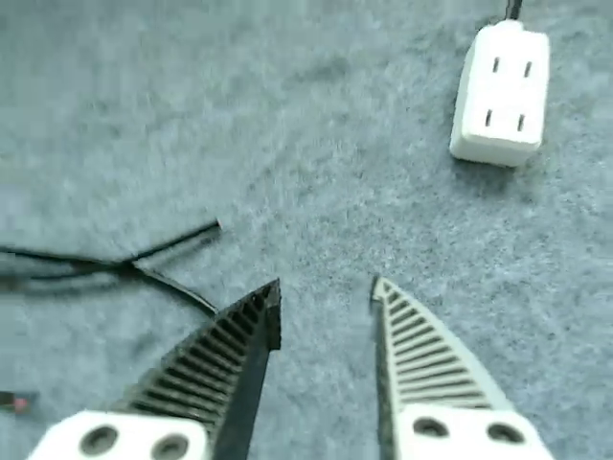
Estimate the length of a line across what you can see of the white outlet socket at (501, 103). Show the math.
Real span: about 5.9 cm
Endpoints: (492, 163), (514, 21)
Span in pixels = sqrt((514 - 492)^2 + (163 - 21)^2) = 144 px
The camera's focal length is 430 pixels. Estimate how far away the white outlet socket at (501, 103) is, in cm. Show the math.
Distance = focal length * real span / span in pixels = 430 * 5.9 / 144 = 17.6 cm
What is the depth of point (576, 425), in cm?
15.2
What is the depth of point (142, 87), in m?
0.20
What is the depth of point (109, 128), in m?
0.20
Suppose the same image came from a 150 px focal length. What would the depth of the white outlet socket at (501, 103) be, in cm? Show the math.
Distance = focal length * real span / span in pixels = 150 * 5.9 / 144 = 6.1 cm
